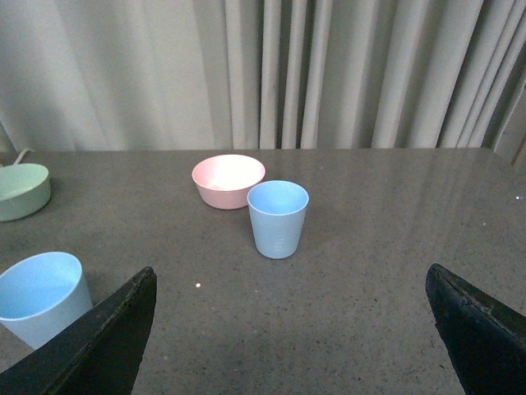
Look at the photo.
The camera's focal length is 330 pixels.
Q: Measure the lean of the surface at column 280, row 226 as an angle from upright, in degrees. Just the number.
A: 11
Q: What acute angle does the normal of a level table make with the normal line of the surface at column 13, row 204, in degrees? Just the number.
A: 87
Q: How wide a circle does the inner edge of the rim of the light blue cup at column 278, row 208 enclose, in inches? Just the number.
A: 2.9
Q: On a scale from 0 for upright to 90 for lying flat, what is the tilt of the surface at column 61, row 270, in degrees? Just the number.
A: 9
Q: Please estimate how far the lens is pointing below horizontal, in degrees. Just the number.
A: 32
